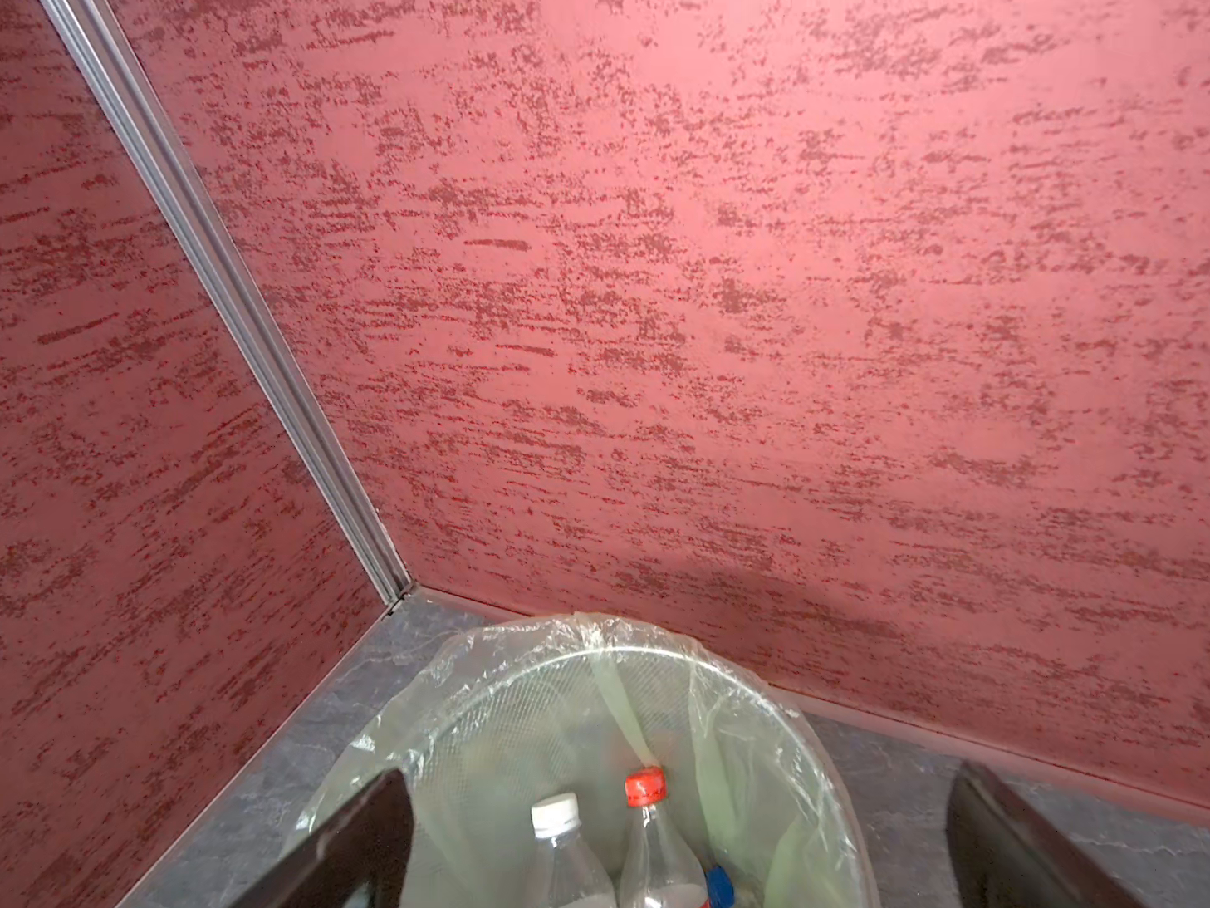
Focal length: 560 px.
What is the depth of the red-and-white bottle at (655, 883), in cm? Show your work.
True size: about 6.0 cm
Edge pixels: (619, 890), (703, 876)
Size in pixels = sqrt((703 - 619)^2 + (890 - 876)^2) = 85 px
Distance = focal length * true size / size in pixels = 560 * 6.0 / 85 = 39.5 cm
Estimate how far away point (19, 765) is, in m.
0.510
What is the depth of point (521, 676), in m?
0.360
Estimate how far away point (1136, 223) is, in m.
0.299
